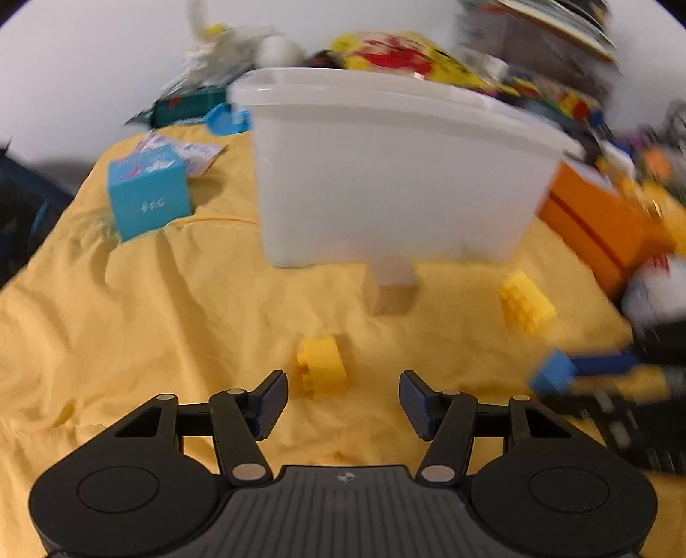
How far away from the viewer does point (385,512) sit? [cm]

Its depth is about 5.0 centimetres.

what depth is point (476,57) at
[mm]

Depth: 428 millimetres.

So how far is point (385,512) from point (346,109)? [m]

Estimated: 0.183 metres.

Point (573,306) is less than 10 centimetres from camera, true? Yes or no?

No

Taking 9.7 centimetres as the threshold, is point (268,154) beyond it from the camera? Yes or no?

Yes

